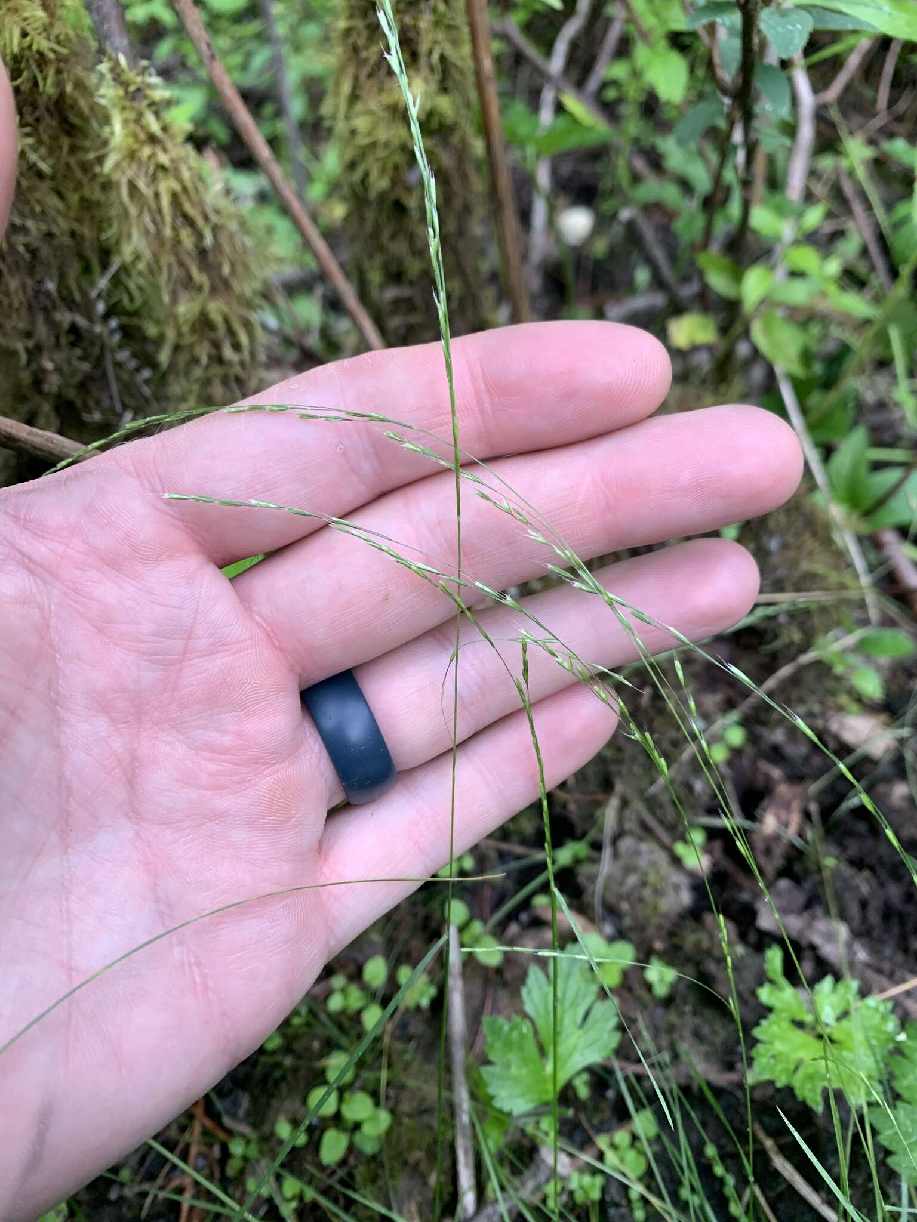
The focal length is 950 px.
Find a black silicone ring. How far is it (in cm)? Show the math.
Pixel: (351, 737)
Opposite edges: (325, 679), (378, 797)
Apparent span = √((378 - 325)² + (797 - 679)²) = 129 px
True span ≈ 1.9 cm
Depth = focal length × true span / apparent span = 950 × 1.9 / 129 = 14.0 cm
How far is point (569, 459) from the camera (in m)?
0.133
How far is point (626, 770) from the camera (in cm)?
17.3
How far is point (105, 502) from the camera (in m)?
0.128
